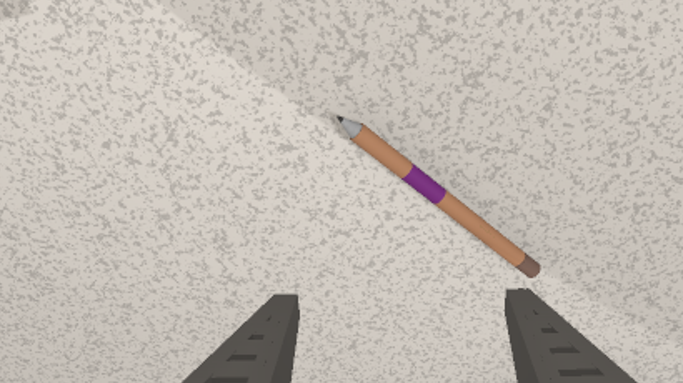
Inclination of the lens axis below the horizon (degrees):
50 deg
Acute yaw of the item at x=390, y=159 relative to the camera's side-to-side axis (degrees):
41 deg
